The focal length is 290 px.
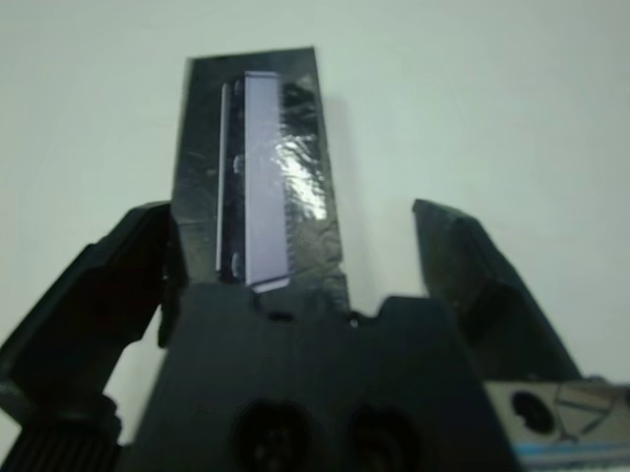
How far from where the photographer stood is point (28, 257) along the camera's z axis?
0.394 ft

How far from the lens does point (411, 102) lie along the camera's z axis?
0.14 meters

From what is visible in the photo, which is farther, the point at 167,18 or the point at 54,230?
the point at 167,18

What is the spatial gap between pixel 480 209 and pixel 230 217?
0.10 metres

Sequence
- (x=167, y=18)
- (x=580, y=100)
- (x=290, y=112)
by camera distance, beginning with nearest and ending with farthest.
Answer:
(x=290, y=112), (x=580, y=100), (x=167, y=18)

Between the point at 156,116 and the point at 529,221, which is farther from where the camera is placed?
the point at 156,116

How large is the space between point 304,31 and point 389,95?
6.2 centimetres

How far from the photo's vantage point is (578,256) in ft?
0.36

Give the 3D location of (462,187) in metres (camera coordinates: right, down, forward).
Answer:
(0.069, -0.021, 0.122)

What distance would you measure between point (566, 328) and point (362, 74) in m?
0.14

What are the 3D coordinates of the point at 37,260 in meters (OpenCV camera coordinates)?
(-0.108, 0.009, 0.120)

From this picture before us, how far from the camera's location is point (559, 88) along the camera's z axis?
13.9 cm

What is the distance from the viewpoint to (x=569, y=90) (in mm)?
139

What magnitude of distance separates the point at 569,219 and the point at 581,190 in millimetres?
17

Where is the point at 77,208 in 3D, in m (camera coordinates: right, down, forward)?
(-0.097, -0.013, 0.127)

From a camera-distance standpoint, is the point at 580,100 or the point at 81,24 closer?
the point at 580,100

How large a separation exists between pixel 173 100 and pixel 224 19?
62mm

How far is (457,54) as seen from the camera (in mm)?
149

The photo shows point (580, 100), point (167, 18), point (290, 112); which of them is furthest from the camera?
point (167, 18)

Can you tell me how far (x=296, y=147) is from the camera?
0.10 metres

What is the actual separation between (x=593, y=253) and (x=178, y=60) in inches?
8.25

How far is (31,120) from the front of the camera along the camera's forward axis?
5.69 inches

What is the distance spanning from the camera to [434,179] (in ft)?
0.41
